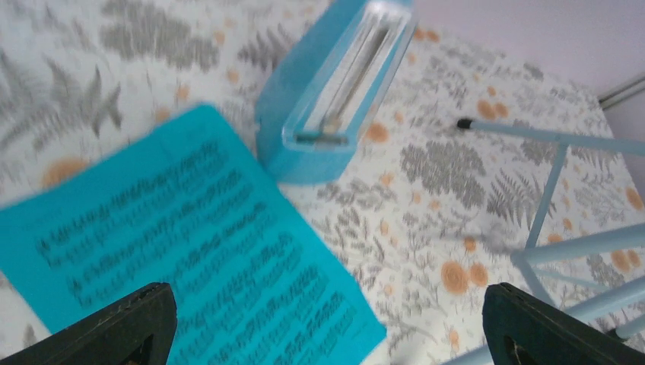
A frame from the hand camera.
> On which side should I place a label so it stays clear of the page, right or left?
Right.
> Which side of the page, right or left from the camera's view, is farther from the metronome for a hand to reach in?
Left.
